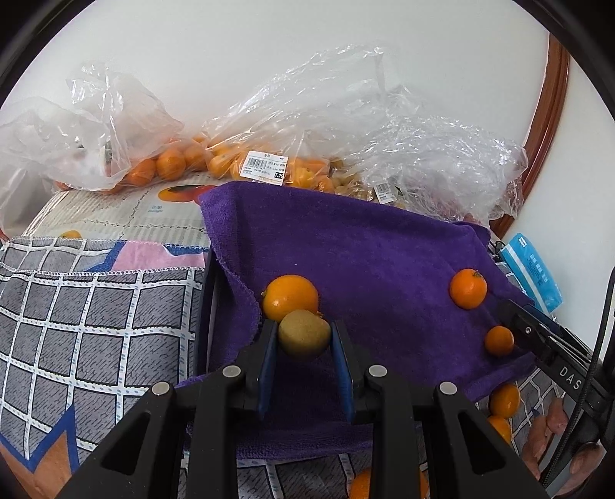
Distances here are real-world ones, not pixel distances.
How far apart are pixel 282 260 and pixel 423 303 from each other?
0.13 m

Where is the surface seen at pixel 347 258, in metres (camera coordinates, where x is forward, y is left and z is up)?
(0.213, -0.040, 0.007)

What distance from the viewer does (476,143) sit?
0.20 meters

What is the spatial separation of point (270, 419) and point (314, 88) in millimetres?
329

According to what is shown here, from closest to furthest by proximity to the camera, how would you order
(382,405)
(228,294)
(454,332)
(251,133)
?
1. (382,405)
2. (228,294)
3. (454,332)
4. (251,133)

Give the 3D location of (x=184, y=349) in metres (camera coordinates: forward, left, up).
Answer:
(0.121, 0.070, -0.048)

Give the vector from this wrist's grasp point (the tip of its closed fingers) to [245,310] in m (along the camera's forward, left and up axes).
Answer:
(0.003, 0.034, 0.010)

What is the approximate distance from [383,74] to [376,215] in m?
0.18

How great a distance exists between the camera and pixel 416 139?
25.6cm

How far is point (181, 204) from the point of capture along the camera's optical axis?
218 millimetres

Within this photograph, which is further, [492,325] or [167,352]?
[492,325]

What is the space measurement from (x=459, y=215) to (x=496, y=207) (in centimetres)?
18.7

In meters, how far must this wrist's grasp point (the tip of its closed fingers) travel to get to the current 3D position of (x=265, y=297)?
0.03

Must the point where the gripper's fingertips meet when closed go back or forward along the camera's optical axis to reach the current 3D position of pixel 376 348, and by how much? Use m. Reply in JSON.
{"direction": "forward", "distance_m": 0.022}

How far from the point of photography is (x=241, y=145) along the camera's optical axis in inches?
10.19

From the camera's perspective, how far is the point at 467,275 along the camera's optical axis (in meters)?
0.20

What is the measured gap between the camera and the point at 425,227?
0.865ft

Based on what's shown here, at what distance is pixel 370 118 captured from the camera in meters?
0.27

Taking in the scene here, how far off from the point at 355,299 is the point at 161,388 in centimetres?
14.9

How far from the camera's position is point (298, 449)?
75 millimetres

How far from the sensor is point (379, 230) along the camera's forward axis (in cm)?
25.1

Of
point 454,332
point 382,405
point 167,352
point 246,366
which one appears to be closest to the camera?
point 382,405

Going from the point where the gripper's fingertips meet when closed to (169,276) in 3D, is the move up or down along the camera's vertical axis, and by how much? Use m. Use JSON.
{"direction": "up", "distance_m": 0.028}

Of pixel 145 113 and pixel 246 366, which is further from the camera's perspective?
pixel 145 113

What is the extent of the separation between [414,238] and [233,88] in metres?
0.33

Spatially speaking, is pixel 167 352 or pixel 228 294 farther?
pixel 228 294

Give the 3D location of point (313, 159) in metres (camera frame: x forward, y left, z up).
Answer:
(0.278, -0.013, 0.137)
